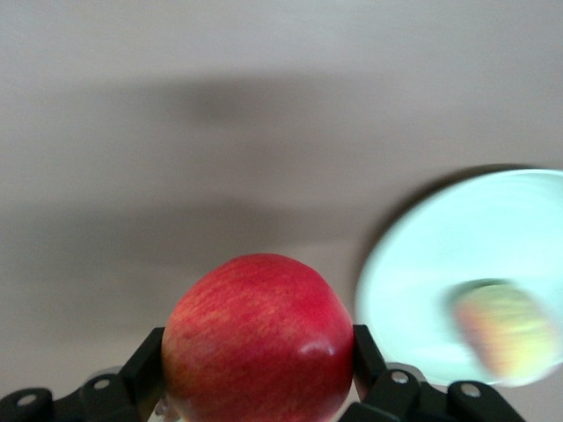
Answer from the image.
[request] what is distance between the surface at <474, 203> and the surface at <500, 235>
[reply] About 4.3 centimeters apart.
[request] Camera-to-surface at <500, 235> range?
[reply] Approximately 28.7 centimeters.
[request] Quick check: how far is the red-orange fruit at <258, 334> from the surface at <430, 281>?
[reply] Somewhere around 23.9 centimeters.
[request] I want to know how far the pale green plate at <439, 264> is from the camera.
[reply] It's about 30.1 centimeters away.
[request] How far is the peach at <505, 339> from me, looking through this camera?
[reply] Depth: 26.5 centimeters.
[request] What's the 3D distance the peach at <505, 339> to the pale green plate at <439, 264>?
[reply] Estimated: 7.4 centimeters.
[request] does the red-orange fruit at <258, 334> sit further than 6 centimeters away from the lens
Reply YES or NO.
[reply] YES
[request] What's the z-distance of the surface at <474, 203> from the camera?
[reply] Looks like 27.4 centimeters.
